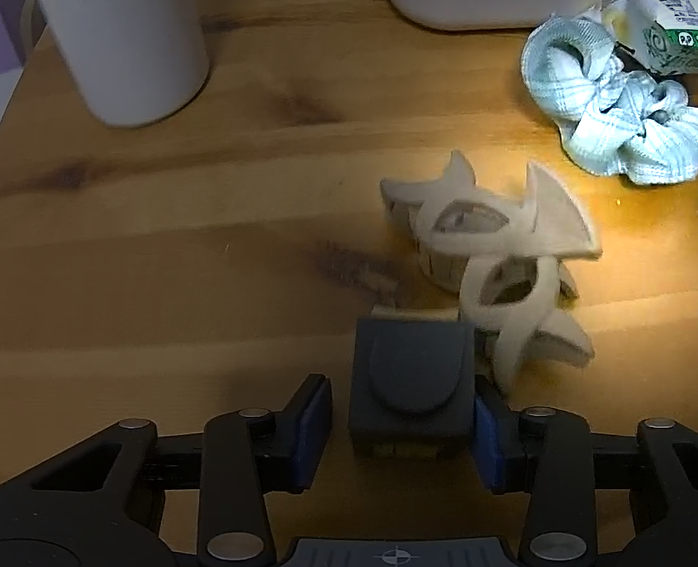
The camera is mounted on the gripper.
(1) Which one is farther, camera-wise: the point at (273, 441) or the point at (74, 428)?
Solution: the point at (74, 428)
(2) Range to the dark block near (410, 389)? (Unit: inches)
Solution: 4.8 inches
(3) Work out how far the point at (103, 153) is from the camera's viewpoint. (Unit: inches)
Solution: 8.9 inches
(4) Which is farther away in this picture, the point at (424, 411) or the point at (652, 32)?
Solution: the point at (652, 32)
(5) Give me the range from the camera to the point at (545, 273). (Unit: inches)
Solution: 6.0 inches
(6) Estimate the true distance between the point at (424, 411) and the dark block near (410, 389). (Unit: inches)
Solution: 0.2 inches
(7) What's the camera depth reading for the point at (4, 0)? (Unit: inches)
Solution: 13.6 inches
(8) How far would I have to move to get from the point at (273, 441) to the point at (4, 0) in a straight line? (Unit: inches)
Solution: 17.6 inches
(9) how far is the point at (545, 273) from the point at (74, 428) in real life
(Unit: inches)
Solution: 6.4 inches
